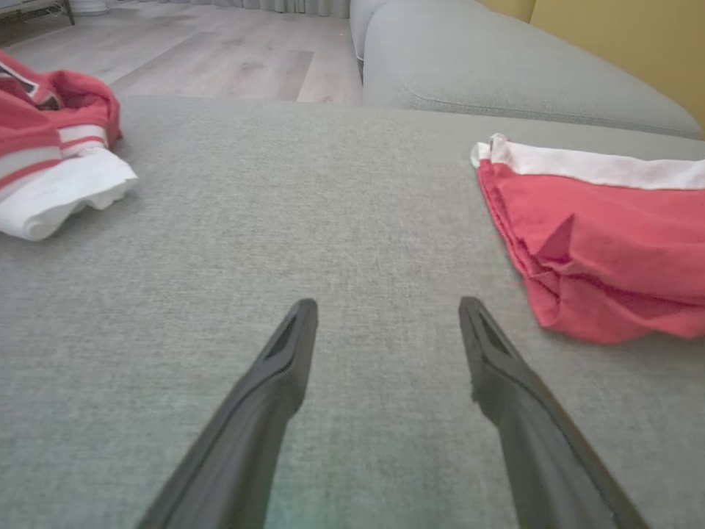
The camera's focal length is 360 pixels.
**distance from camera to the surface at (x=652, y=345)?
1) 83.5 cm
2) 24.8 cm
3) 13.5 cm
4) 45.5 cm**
3

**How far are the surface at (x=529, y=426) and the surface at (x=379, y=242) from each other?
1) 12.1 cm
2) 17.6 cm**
1

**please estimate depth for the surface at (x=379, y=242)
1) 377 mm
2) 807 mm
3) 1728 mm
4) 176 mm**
4

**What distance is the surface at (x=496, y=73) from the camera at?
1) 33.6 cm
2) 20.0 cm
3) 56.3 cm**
3

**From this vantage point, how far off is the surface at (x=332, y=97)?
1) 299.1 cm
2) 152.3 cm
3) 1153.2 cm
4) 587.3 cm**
2

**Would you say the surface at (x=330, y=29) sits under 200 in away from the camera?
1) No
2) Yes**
2

